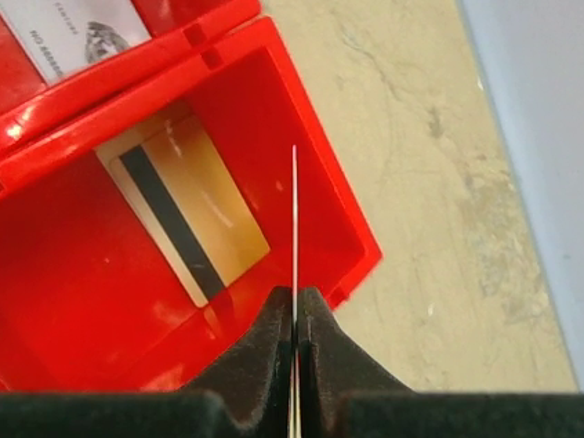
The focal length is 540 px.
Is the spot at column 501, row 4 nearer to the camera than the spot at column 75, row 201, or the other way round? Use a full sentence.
For the spot at column 75, row 201 versus the spot at column 501, row 4, closer to the camera is the spot at column 75, row 201.

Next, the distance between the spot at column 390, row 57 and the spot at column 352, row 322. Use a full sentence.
The spot at column 390, row 57 and the spot at column 352, row 322 sit about 18.0cm from each other.

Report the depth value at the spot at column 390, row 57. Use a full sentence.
The spot at column 390, row 57 is at a depth of 37.2cm.

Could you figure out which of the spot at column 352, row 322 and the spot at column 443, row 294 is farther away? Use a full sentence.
Between the spot at column 352, row 322 and the spot at column 443, row 294, the more distant from the lens is the spot at column 443, row 294.

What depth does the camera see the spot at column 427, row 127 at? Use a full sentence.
In camera coordinates, the spot at column 427, row 127 has a depth of 39.3cm.

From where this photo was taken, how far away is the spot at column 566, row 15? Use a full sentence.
The depth of the spot at column 566, row 15 is 39.8cm.

